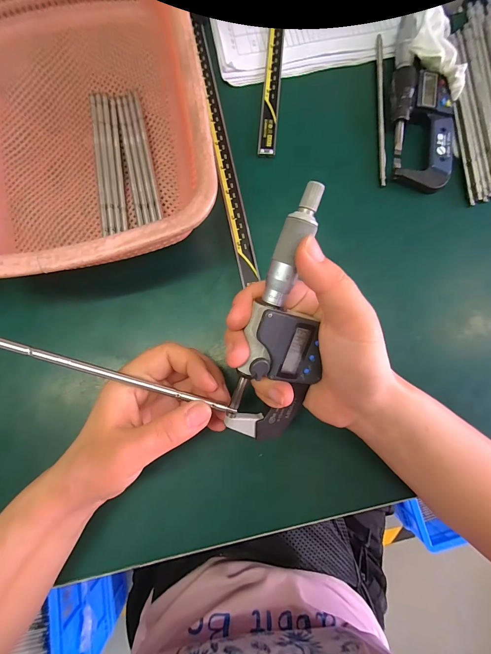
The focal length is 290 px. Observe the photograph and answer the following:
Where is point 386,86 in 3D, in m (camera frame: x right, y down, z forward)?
(0.134, -0.228, 0.277)

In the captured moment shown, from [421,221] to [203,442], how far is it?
0.277 metres

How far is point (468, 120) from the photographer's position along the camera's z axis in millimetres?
265

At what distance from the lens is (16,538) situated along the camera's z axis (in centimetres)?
17.2

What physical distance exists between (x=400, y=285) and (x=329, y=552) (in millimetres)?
292

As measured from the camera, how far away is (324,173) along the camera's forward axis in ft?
0.927

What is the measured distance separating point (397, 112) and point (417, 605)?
1.076 m

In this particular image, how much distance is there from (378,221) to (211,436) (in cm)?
24.5

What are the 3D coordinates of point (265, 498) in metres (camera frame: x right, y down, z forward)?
(0.016, 0.136, 0.231)

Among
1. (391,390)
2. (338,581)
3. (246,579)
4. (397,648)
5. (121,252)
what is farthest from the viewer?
(397,648)

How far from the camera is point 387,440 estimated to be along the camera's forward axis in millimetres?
181

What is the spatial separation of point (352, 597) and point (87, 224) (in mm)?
454

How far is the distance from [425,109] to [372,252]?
136 millimetres

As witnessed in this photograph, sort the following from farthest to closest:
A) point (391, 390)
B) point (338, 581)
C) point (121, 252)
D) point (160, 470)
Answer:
point (338, 581) → point (160, 470) → point (121, 252) → point (391, 390)

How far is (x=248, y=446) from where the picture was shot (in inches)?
9.47

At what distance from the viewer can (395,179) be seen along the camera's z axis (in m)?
0.268

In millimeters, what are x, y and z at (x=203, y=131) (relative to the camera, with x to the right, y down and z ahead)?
(-29, -133, 198)

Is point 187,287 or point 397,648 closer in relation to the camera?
point 187,287

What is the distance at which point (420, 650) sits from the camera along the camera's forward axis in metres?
0.709

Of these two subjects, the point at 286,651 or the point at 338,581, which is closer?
the point at 286,651

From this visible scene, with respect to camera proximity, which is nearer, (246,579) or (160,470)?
(160,470)

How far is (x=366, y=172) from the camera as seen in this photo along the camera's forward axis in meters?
0.275

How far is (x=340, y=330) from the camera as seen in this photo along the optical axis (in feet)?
0.514
